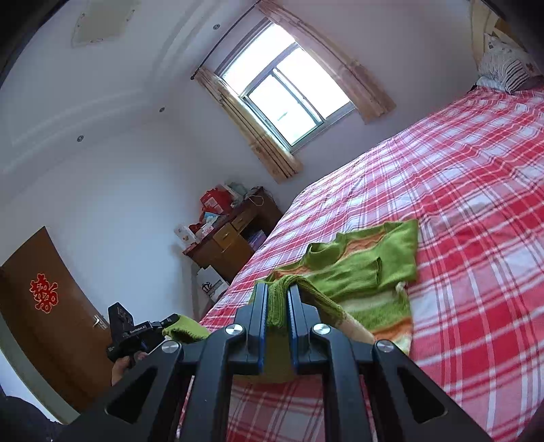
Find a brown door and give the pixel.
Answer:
(44, 305)

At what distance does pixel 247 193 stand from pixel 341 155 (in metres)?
1.254

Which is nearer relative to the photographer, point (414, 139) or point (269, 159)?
point (414, 139)

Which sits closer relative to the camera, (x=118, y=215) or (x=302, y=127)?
(x=118, y=215)

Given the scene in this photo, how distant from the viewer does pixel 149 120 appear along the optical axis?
2.316 meters

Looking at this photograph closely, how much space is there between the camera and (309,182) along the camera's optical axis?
2392 millimetres

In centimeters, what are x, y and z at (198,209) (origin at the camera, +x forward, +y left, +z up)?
(252.4, 96.4, 30.6)

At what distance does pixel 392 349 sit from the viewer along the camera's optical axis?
0.061m

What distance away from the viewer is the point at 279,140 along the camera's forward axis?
7.436 feet

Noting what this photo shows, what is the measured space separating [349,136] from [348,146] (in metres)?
0.111

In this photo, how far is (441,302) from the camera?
20.1 cm

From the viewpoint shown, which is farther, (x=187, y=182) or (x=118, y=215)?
(x=187, y=182)

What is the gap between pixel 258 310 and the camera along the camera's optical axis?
95 mm

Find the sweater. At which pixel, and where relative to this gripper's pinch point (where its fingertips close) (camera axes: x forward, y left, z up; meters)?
[359, 269], offset (0.243, -0.163, -0.031)

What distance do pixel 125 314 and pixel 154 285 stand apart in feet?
5.750

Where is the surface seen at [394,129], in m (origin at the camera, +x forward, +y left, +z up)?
(1.627, -1.196, 1.033)

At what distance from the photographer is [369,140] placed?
183.3 cm

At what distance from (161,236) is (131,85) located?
1.866m

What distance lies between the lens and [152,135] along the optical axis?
233.1 centimetres
